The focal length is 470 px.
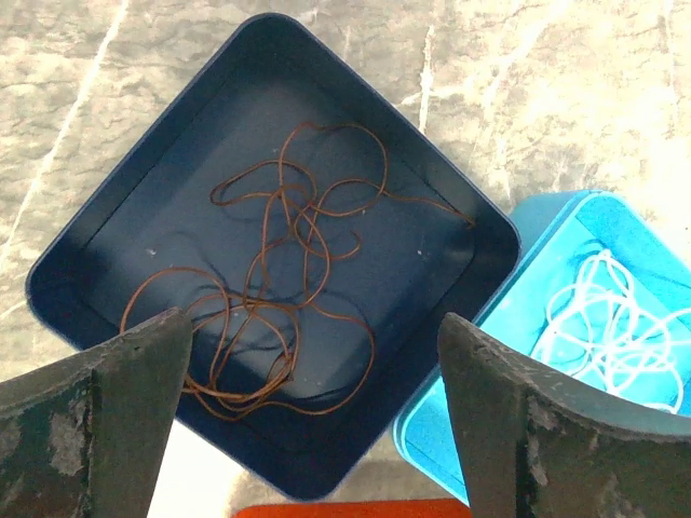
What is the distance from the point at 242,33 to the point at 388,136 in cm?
9.5

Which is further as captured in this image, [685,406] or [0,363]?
[685,406]

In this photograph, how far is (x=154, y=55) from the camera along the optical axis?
0.259 m

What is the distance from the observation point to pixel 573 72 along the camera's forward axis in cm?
30.5

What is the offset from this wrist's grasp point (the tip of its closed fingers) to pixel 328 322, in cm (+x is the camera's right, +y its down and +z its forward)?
(0.0, 2.0, 13.7)

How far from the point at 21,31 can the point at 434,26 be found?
0.771 feet

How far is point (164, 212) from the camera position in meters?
0.264

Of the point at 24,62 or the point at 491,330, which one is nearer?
the point at 24,62

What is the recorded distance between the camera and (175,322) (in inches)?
5.20

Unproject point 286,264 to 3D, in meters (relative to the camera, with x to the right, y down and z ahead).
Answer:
(-0.036, 0.004, 0.279)

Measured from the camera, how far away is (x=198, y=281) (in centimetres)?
27.1

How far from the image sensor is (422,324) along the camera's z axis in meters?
0.294

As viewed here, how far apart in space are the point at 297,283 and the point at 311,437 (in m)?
0.095

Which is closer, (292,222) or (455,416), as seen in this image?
(455,416)

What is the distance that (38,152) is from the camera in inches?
9.94

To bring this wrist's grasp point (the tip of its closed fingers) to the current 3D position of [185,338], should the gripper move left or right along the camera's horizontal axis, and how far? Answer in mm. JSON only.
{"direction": "left", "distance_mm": 39}

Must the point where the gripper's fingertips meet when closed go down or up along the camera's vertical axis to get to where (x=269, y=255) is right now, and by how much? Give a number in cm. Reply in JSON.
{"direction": "up", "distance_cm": 2.1}

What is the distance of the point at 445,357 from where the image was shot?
0.140 meters

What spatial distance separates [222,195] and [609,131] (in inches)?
10.02

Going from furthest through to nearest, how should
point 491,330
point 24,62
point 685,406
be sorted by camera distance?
point 685,406
point 491,330
point 24,62

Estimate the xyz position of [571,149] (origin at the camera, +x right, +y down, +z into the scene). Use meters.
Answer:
(0.148, -0.072, 0.308)

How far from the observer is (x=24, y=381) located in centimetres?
8.5

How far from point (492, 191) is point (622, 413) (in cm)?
24.6

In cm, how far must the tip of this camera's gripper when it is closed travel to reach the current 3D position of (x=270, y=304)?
13.5

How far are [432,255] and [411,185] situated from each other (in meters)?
0.046

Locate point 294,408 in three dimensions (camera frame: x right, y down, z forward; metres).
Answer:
(-0.032, 0.092, 0.284)

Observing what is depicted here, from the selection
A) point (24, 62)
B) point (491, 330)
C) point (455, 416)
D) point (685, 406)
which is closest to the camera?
point (455, 416)
